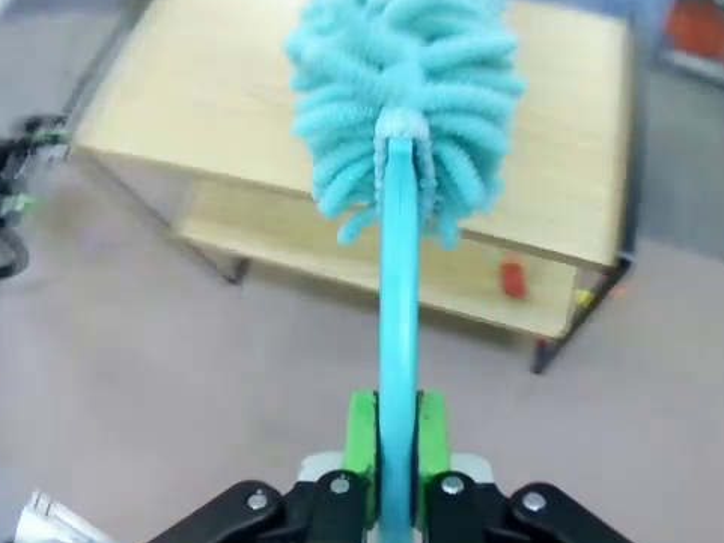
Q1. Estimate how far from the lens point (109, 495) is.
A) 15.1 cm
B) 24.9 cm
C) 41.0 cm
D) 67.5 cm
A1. D

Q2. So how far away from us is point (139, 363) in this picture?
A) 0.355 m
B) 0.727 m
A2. B

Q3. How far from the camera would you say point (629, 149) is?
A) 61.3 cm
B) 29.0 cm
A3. B

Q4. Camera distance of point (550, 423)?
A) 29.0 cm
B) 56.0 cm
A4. B

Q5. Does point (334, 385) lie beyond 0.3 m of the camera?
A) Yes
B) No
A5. A

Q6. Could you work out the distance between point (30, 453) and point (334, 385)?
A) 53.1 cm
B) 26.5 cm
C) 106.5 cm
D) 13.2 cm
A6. A

